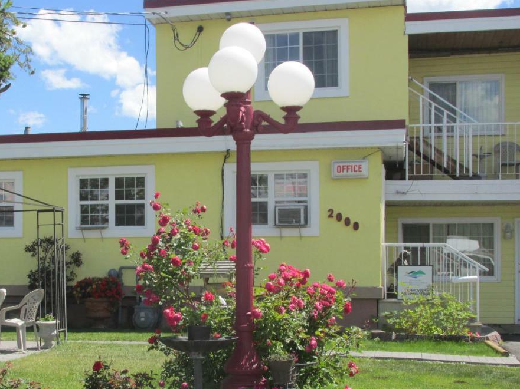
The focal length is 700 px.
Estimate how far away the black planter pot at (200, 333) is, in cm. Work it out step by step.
Opposite edges: (187, 332), (211, 332)
Actual span ≈ 17.2 cm
Apparent span = 211 − 187 = 24 px
Distance = focal length × actual span / apparent span = 700 × 17.2 / 24 = 501.7 cm
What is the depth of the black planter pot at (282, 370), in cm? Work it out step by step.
Opposite edges: (281, 359), (281, 385)
Actual span ≈ 18.1 cm
Apparent span = 385 − 359 = 26 px
Distance = focal length × actual span / apparent span = 700 × 18.1 / 26 = 487.3 cm
